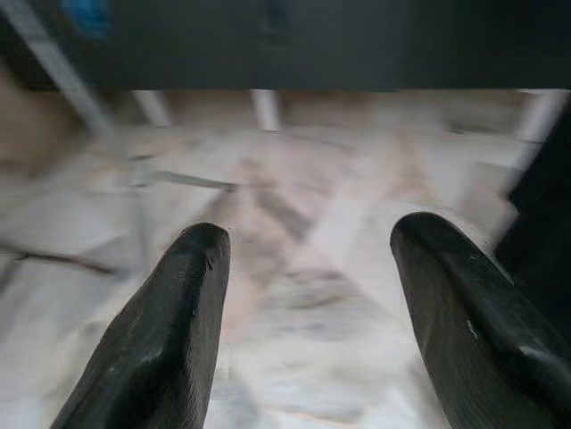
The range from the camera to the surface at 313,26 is 79.8 cm.
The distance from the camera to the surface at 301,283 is 85.2 cm.
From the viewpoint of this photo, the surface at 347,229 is 91.4 cm away.
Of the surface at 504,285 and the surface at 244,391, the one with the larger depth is the surface at 244,391.
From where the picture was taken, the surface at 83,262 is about 86.3 cm away.
